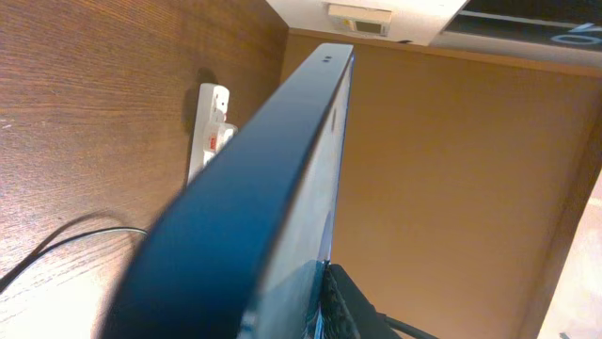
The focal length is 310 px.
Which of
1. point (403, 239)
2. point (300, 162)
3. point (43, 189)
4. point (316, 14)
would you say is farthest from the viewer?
point (403, 239)

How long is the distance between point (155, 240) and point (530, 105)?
895mm

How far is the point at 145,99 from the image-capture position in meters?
0.36

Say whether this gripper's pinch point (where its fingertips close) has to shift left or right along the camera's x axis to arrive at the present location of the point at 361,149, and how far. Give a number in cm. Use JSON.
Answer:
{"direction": "right", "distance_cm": 16.2}

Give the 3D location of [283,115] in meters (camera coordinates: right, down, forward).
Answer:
(-0.005, -0.015, 0.084)

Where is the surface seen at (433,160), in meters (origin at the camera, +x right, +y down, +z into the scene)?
(0.337, -0.024, 0.783)

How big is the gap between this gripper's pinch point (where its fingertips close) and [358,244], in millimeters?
791

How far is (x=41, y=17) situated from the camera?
0.777 feet

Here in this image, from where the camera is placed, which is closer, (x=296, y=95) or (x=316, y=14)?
(x=296, y=95)

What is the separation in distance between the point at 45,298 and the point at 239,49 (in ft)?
1.52

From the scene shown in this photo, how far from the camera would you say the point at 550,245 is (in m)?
0.74

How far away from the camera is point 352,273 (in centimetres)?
85.6

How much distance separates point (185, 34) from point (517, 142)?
30.00 inches

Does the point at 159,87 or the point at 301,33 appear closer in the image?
the point at 159,87

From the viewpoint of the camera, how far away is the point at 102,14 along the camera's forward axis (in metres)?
0.28

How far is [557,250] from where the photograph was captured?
0.73 metres

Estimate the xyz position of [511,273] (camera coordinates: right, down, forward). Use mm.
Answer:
(533, 263, 770)

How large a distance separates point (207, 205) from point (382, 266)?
2.832 feet

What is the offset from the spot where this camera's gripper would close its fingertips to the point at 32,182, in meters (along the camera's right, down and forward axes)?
(-0.228, -0.023, 0.162)

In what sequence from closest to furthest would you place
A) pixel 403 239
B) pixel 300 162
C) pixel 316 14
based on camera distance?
pixel 300 162 < pixel 316 14 < pixel 403 239

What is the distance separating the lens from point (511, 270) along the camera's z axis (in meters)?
0.77

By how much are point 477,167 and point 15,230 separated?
2.785 ft

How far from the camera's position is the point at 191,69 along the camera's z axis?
43.9cm

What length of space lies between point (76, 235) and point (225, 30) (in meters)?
0.37

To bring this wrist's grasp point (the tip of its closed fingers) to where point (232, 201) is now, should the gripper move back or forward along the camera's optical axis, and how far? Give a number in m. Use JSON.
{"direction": "back", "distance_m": 0.038}

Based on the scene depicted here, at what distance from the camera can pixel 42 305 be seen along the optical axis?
0.29 m

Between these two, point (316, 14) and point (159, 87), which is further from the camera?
point (316, 14)
